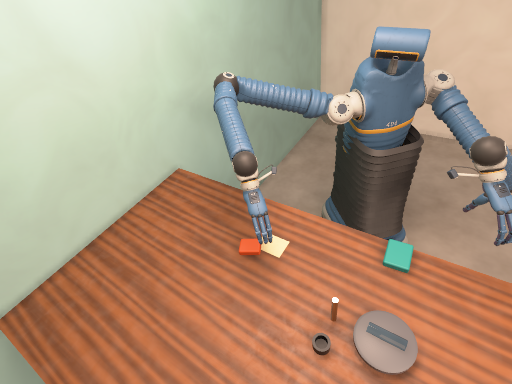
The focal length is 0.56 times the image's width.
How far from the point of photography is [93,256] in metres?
1.338

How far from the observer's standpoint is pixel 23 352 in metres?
1.054

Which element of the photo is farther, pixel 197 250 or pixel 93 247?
pixel 93 247

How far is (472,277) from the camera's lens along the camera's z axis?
1032 mm

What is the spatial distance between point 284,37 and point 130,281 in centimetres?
205.5

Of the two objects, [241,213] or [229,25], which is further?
[229,25]

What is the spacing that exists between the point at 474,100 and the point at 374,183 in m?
1.743

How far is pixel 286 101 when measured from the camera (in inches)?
51.17

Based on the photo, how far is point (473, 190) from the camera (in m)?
2.294

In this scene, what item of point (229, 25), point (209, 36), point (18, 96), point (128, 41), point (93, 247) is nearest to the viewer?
point (18, 96)

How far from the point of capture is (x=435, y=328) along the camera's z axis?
0.929 meters

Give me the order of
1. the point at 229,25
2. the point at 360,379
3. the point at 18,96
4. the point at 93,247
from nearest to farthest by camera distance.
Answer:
the point at 360,379 < the point at 18,96 < the point at 93,247 < the point at 229,25

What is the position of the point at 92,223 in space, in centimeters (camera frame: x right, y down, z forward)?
(-76.6, 14.8, 138.4)

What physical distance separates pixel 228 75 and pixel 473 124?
41.94 inches

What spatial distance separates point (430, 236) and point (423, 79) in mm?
1174

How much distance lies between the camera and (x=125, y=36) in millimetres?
1263

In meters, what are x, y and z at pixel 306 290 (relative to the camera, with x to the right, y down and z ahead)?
(0.185, 0.360, 1.080)

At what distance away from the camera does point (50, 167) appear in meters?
1.163

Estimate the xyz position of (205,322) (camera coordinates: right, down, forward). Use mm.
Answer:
(-178, 461, 1044)

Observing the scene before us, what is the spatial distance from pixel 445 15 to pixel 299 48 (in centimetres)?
111.4

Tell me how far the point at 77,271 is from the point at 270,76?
183.6 cm

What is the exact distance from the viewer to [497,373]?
0.824m
